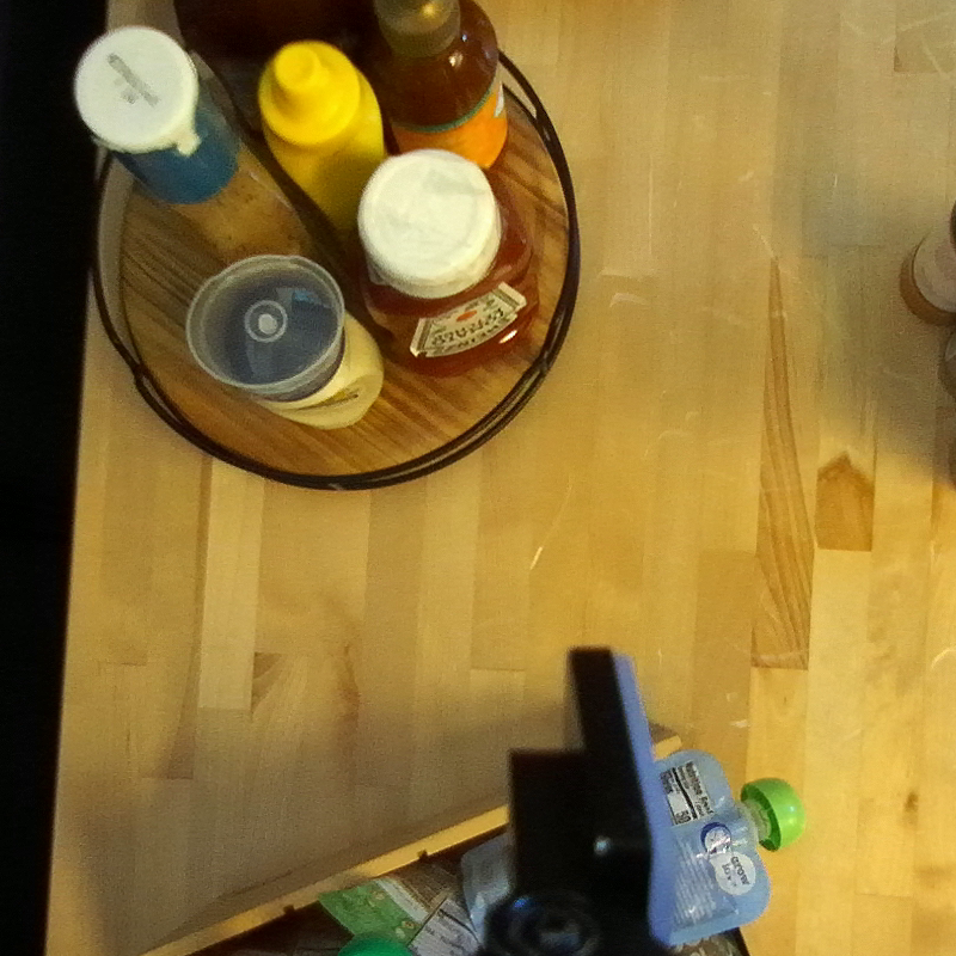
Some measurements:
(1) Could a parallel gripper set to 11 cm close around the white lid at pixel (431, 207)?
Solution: yes
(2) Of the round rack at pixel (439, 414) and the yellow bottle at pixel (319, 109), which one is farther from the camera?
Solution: Probably the round rack.
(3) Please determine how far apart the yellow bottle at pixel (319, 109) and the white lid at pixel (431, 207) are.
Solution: Roughly 6.2 cm.
